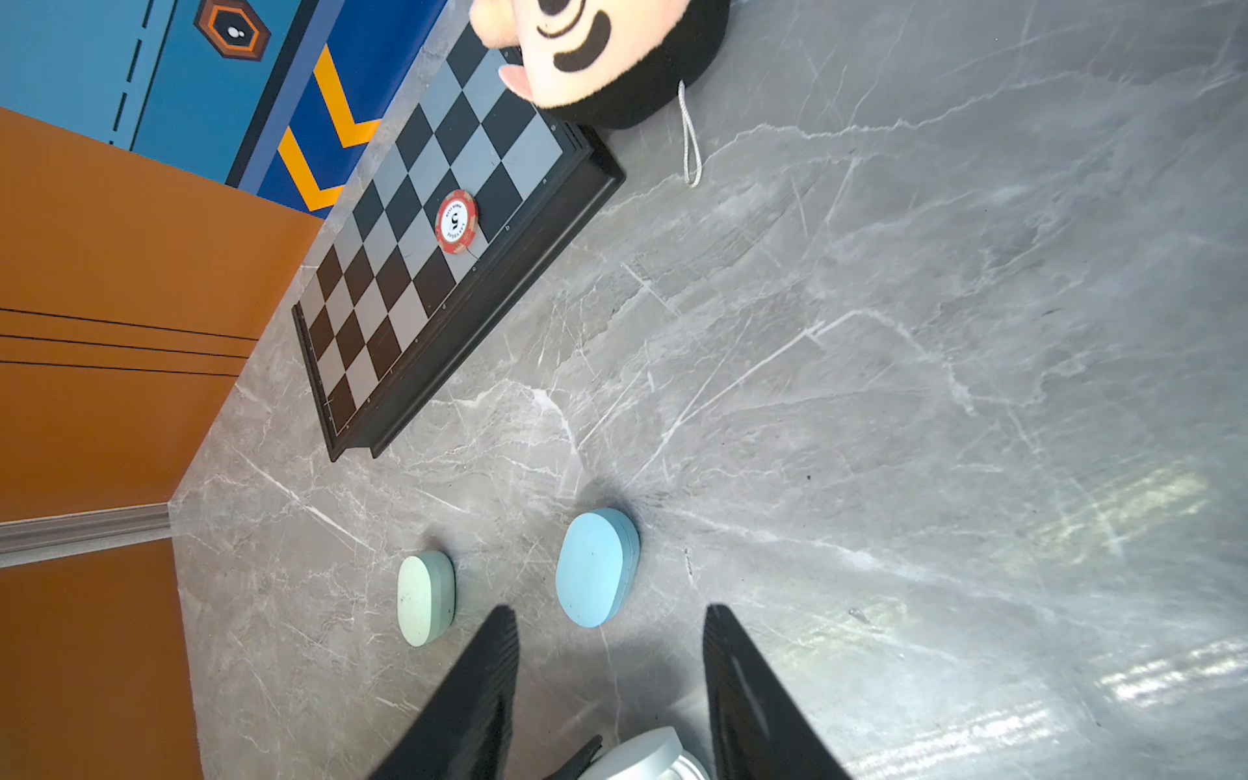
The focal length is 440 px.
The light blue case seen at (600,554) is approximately 4.4 centimetres in width.
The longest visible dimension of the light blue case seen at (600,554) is 6.2 centimetres.
